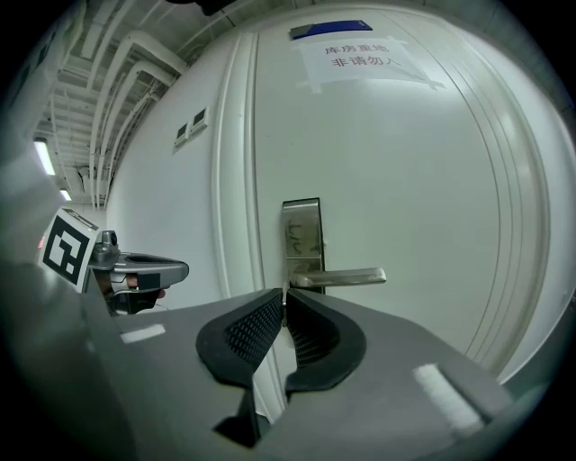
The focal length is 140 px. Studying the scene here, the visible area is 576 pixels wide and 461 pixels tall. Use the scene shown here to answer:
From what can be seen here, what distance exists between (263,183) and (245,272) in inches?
7.71

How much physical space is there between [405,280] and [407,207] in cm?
12.6

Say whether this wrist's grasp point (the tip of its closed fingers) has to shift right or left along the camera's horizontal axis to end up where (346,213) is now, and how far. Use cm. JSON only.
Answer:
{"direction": "right", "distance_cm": 10.7}

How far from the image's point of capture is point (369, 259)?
20.6 centimetres

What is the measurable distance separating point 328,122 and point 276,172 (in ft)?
0.467

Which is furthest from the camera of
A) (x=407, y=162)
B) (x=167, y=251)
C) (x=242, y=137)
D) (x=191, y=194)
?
(x=167, y=251)

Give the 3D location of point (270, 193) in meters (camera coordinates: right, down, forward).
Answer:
(-0.032, -0.067, 0.262)

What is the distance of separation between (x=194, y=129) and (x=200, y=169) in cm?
16.6

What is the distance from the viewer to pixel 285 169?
24.9 cm

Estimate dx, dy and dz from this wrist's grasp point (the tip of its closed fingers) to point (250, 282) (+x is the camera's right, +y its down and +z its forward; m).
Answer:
(-0.073, 0.070, 0.179)

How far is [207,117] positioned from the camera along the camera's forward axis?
32.5 cm

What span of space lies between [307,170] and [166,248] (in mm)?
587

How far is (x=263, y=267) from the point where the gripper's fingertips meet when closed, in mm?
178

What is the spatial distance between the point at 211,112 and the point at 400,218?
577 millimetres

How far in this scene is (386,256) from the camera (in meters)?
0.196

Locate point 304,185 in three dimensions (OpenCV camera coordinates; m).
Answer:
(0.033, -0.076, 0.238)

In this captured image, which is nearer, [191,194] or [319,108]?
[319,108]

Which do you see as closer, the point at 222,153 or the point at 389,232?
the point at 389,232

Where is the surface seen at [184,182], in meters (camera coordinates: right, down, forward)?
(-0.334, -0.146, 0.370)

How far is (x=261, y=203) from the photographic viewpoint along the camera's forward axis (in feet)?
0.885

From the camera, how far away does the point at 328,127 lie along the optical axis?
21.6cm

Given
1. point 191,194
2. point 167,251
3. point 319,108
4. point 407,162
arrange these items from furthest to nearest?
1. point 167,251
2. point 191,194
3. point 319,108
4. point 407,162

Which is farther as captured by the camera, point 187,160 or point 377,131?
point 187,160

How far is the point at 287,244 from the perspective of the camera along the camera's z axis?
0.245m

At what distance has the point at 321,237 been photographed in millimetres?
227

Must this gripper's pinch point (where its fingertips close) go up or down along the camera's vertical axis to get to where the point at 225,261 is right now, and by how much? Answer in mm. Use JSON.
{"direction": "down", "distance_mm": 25}

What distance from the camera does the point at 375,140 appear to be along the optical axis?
0.190m
